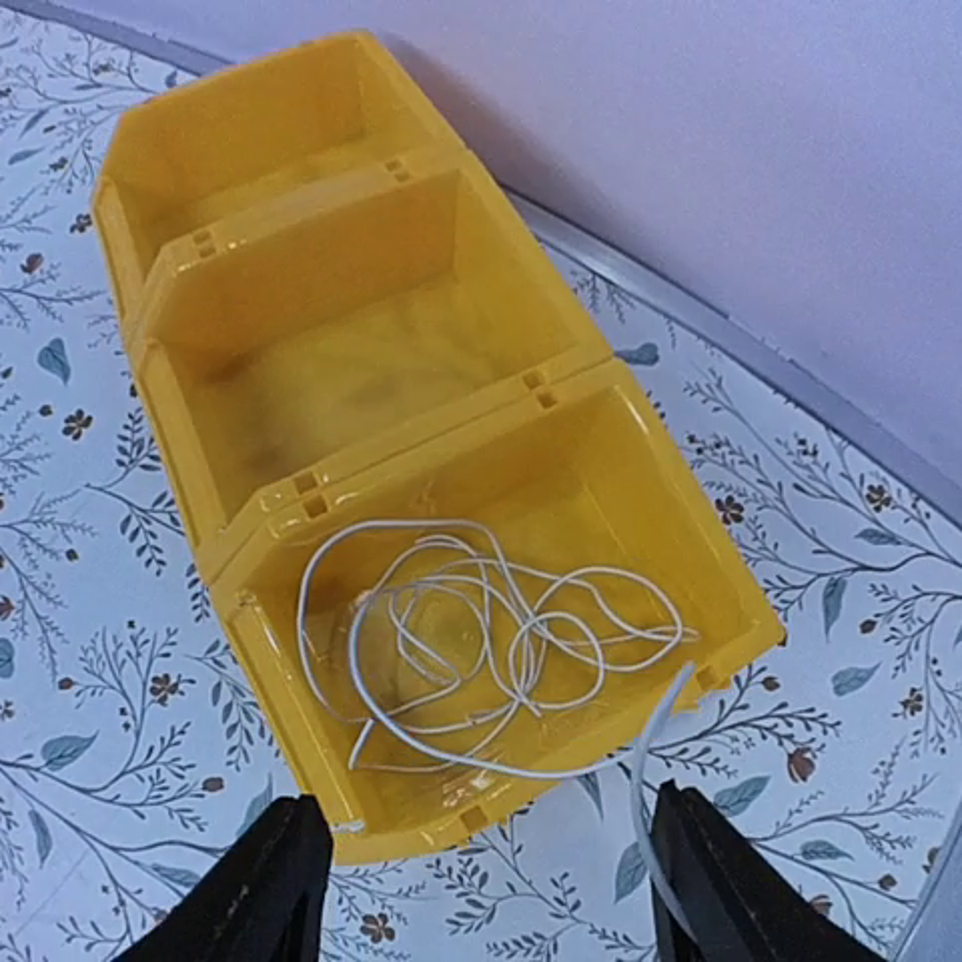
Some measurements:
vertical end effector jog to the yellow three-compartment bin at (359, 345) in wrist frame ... up: 0.6 centimetres
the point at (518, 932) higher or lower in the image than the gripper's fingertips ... lower
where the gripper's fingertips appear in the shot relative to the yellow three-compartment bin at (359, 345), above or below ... below
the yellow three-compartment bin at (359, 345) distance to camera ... 32.7 centimetres
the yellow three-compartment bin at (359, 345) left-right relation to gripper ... left
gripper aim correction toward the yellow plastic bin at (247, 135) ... left: 12.7 centimetres and up: 11.7 centimetres
